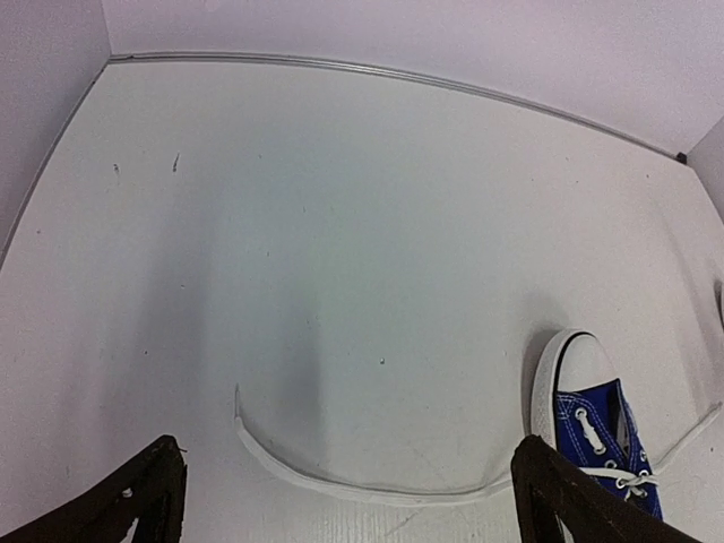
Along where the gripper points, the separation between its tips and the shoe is 10.8 cm.
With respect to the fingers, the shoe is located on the right.
